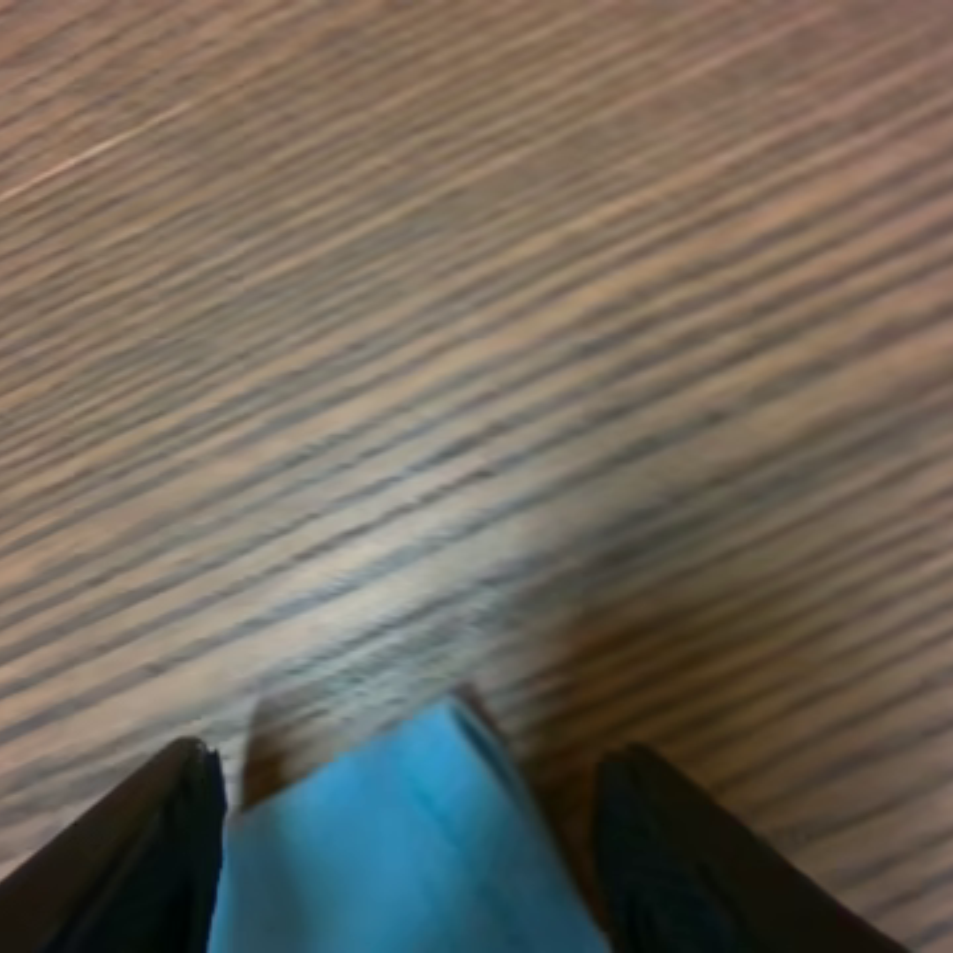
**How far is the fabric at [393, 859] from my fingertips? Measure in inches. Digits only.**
0.6

